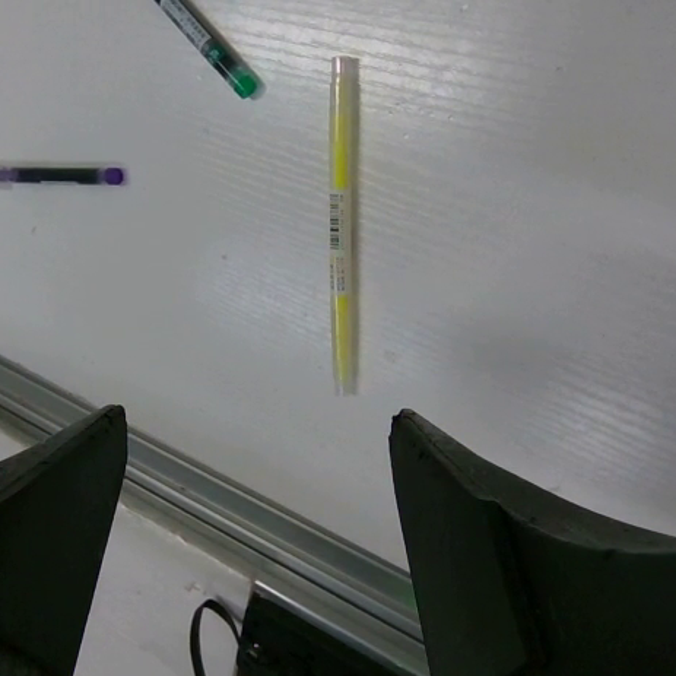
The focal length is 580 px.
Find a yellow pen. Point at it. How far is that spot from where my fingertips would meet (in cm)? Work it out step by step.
Where the fingertips would meet: at (256, 420), depth: about 14.9 cm
Yellow pen: at (342, 219), depth: about 25.5 cm
Forward = object depth - fingertip depth = 25.5 - 14.9 = 10.6 cm
Right of the fingertips: about 3.4 cm
Down from the fingertips: about -7.5 cm
Straight-line distance = sqrt(forward^2 + right^2 + down^2) = sqrt(10.6^2 + 3.4^2 + (-7.5)^2) = 13.4 cm
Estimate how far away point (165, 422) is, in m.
0.36
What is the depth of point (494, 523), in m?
0.08
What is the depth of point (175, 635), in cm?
43.1
